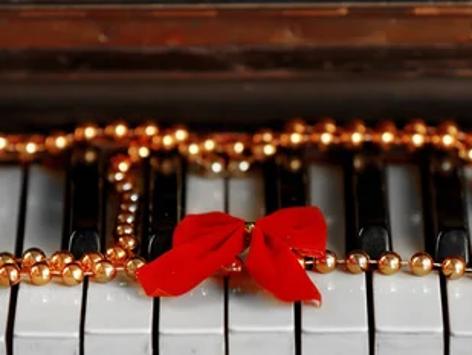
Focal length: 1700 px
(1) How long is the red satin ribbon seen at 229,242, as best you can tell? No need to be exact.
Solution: 6 cm
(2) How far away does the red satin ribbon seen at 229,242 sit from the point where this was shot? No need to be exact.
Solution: 57 cm
